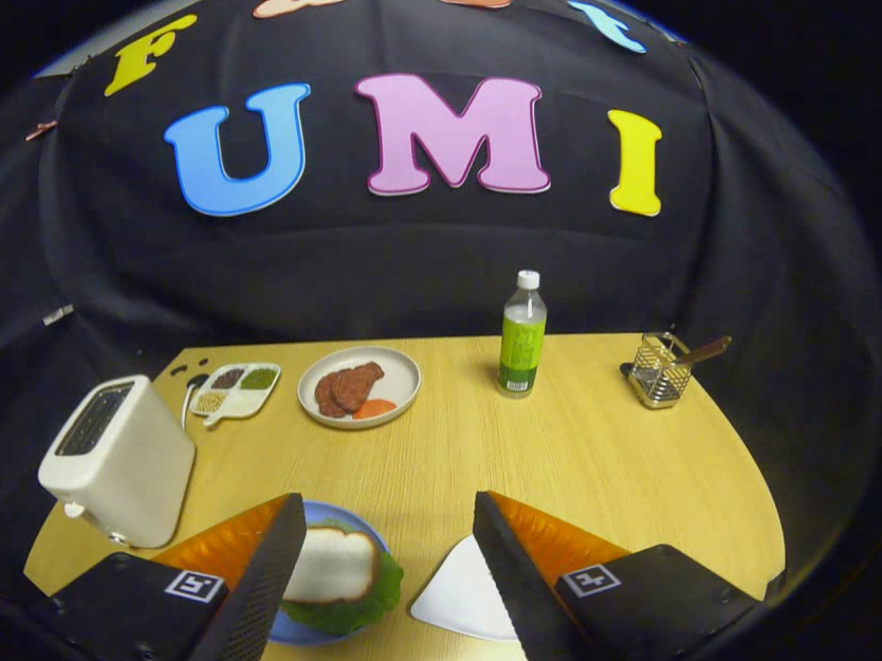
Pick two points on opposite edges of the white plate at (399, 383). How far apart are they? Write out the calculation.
Physical span ≈ 20.0 cm
Edge pixels: (298, 387), (418, 387)
Span in the image = 418 − 298 = 120 px
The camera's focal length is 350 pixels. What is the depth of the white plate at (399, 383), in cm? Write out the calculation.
Depth = focal length × physical span ÷ span in the image = 350 × 20.0 ÷ 120 = 58.3 cm
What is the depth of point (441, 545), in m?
0.31
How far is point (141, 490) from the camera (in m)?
0.29
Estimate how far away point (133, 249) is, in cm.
63.5
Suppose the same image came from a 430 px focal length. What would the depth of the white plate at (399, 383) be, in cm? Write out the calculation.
Depth = focal length × physical span ÷ span in the image = 430 × 20.0 ÷ 120 = 71.7 cm
